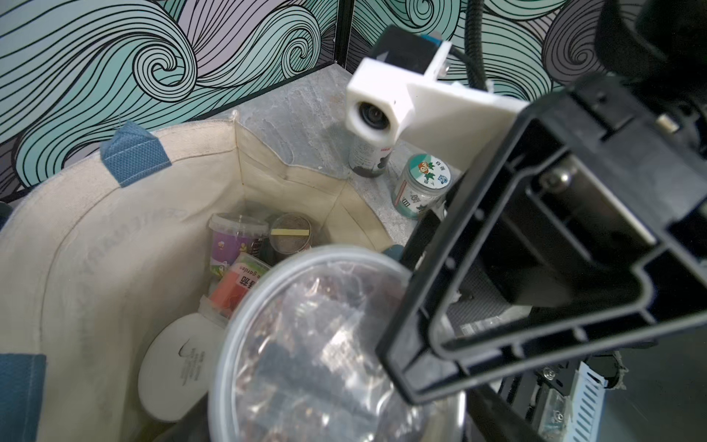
1. which way does the dark-filled jar near [369, 162] need to move to get to the white-lidded jar near [176, 367]? left or right?
left
2. Compared with the sticker-lidded jar near [422, 179], is the white-lidded jar near [176, 367] further right or left in the photo?
left
3. Picture-wise, does getting the white-lidded jar near [176, 367] to the sticker-lidded jar near [422, 179] require moving it down or up?
up
4. If the dark-filled jar near [369, 162] is your reference, is the white-lidded jar near [176, 367] up or down in this image?
down
5. Look at the sticker-lidded jar near [422, 179]. Is the white-lidded jar near [176, 367] farther from the camera than that, or closer?
closer
6. If the robot picked up the dark-filled jar near [369, 162] and carried it to the white-lidded jar near [176, 367], would that object end up farther from the camera or closer to it than where it started?
closer
